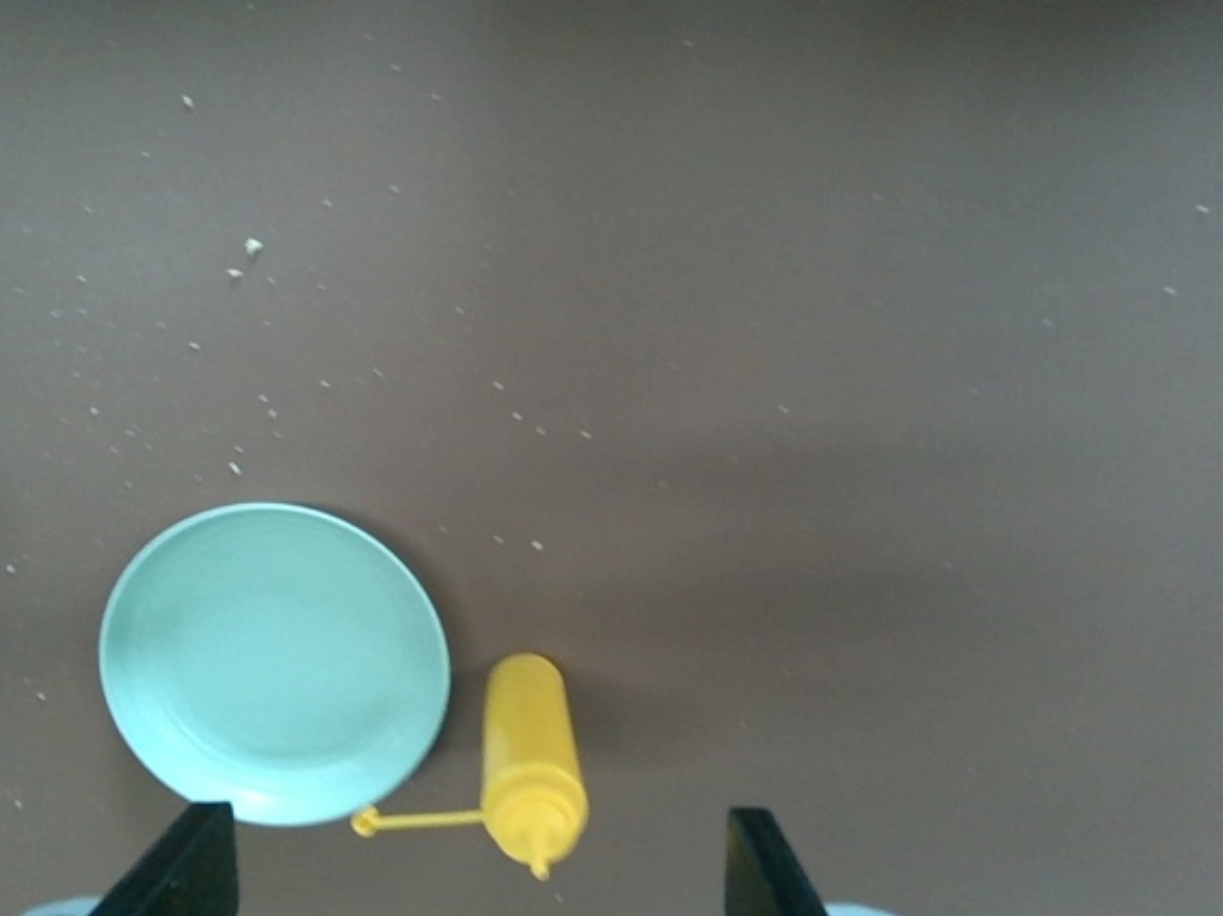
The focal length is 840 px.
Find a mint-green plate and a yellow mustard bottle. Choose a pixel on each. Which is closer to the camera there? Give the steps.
Mint-green plate: pixel (273, 653), depth: about 49.9 cm
Yellow mustard bottle: pixel (532, 815), depth: about 36.8 cm
Compare the depths: 36.8 < 49.9
Closer to the camera: yellow mustard bottle
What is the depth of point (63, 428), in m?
0.468
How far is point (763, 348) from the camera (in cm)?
47.8
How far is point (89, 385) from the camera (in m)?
0.464
